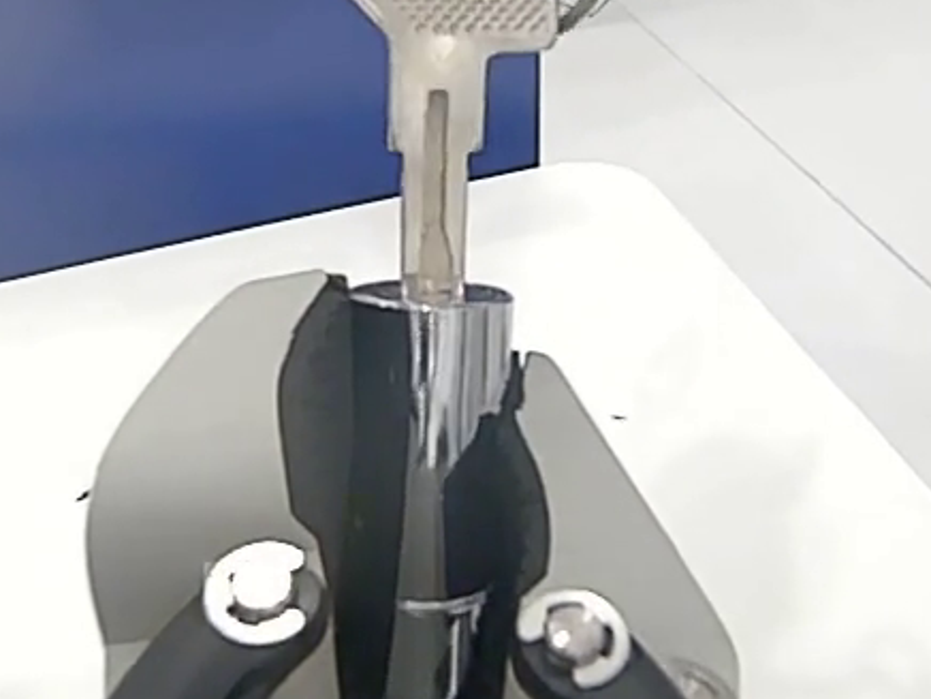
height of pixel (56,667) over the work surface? 0.0 centimetres
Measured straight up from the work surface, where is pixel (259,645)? 26.5 centimetres
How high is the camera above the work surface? 33.6 centimetres
